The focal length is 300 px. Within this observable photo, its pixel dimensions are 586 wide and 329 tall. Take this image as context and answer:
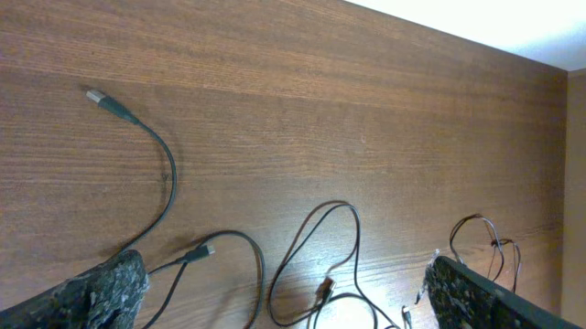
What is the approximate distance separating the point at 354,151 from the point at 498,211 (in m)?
0.420

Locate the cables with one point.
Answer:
[315, 247]

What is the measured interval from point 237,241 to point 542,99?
31.97 inches

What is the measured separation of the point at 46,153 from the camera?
10.65 inches

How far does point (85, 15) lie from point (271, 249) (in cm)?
32.2

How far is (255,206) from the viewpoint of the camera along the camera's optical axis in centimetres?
37.0

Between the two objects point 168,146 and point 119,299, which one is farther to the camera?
point 168,146

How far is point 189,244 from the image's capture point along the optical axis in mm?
333

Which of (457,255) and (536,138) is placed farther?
(536,138)

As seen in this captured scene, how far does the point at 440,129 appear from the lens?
0.538 meters

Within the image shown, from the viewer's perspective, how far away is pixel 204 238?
341 millimetres

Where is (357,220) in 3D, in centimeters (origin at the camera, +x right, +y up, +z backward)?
(9.6, -8.4, -45.0)

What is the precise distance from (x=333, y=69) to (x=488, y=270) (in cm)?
54.6

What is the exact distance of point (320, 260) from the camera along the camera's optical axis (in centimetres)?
41.9

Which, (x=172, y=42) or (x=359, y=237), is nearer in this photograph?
(x=172, y=42)

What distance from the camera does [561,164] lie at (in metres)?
0.781

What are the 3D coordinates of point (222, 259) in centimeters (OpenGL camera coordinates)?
(-8.4, -11.2, -35.2)

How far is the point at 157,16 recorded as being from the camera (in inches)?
12.29
